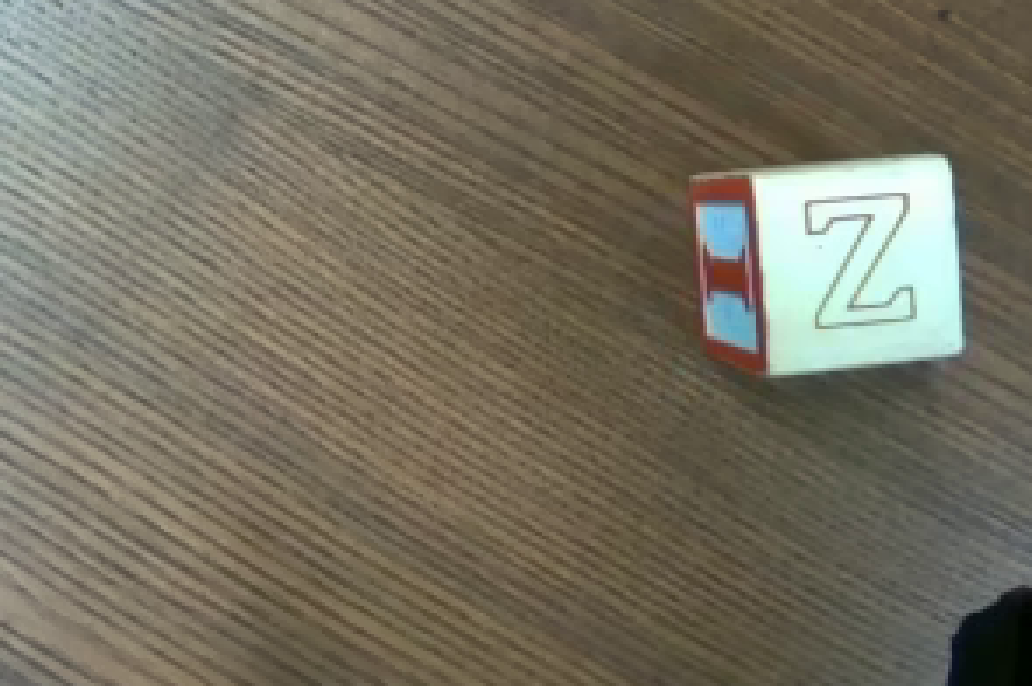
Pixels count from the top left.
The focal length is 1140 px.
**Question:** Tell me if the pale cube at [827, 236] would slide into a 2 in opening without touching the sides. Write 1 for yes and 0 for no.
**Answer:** 1

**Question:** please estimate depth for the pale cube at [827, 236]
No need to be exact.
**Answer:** 0.16 m

